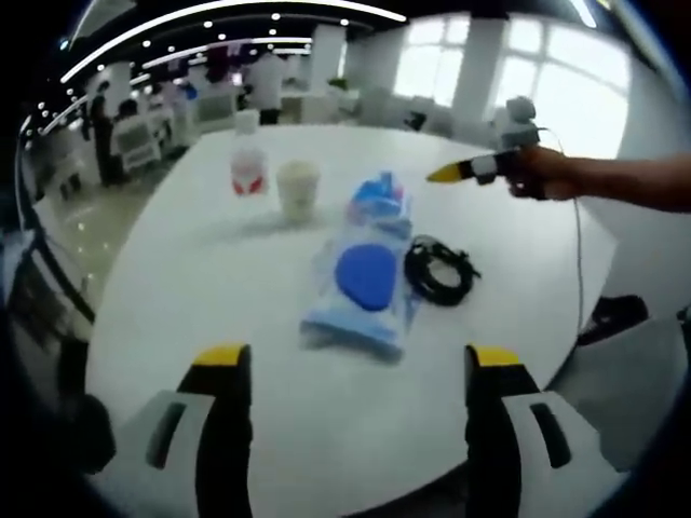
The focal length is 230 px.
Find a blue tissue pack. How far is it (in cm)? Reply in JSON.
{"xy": [379, 202], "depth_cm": 36.7}
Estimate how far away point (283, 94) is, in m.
2.290
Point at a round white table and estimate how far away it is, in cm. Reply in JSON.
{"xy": [195, 270], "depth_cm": 25.3}
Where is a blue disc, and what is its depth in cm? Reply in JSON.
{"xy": [365, 278], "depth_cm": 27.4}
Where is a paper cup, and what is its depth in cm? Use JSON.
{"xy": [297, 190], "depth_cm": 31.8}
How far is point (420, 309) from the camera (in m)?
0.265
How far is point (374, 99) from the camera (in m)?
2.230
